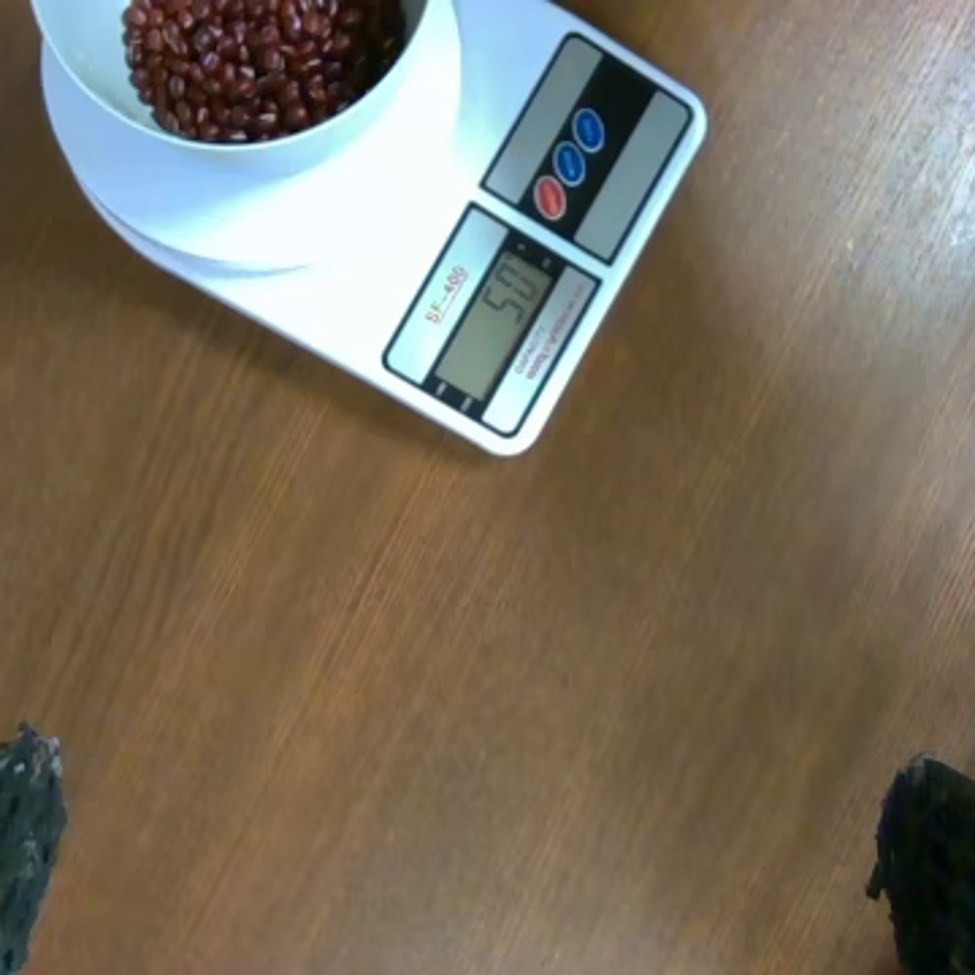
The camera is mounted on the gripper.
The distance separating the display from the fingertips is 24.2 cm.
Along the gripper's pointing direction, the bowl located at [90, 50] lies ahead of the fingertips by 23.1 cm.
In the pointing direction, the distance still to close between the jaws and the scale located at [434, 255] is 24.7 cm.
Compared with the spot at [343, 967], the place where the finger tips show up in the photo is higher.
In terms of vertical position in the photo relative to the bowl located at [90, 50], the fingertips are further down.
